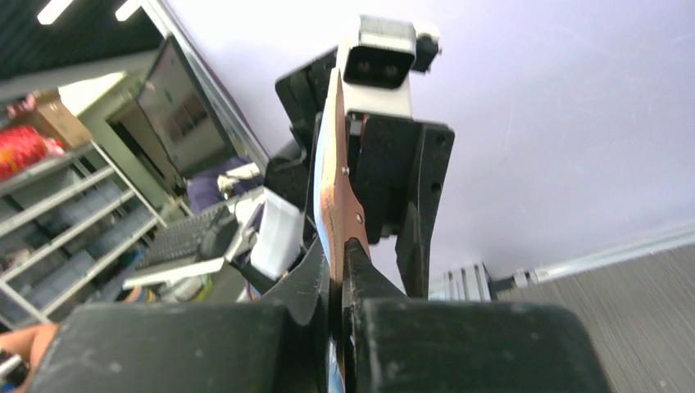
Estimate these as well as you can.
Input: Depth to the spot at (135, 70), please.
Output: 451.1cm
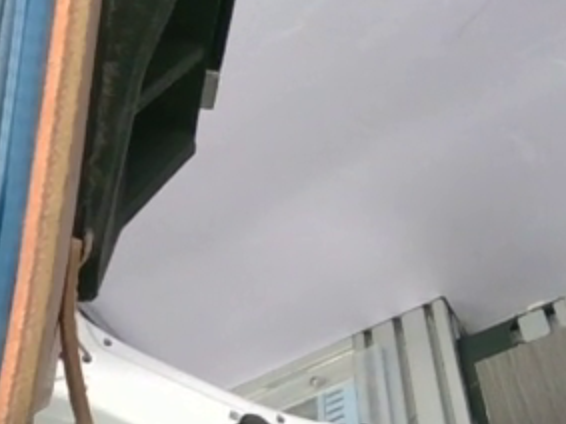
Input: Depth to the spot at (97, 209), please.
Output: 14.8cm
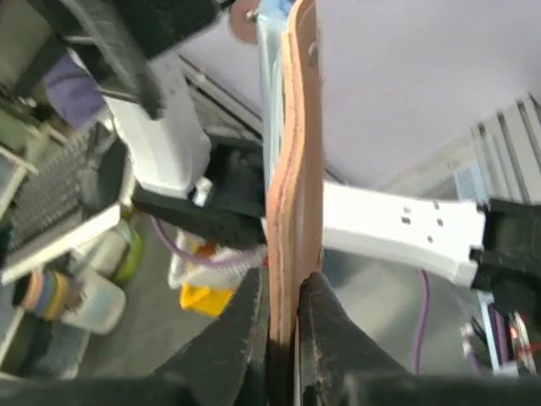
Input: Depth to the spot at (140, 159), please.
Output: 49.5cm
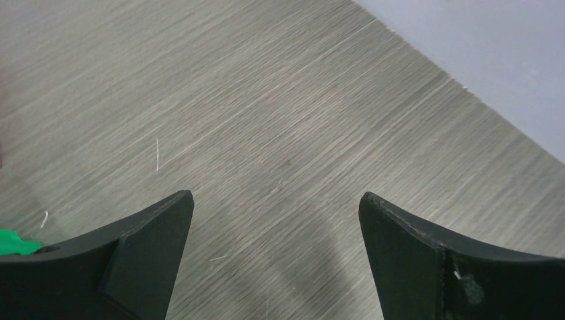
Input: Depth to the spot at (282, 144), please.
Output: 22.5cm
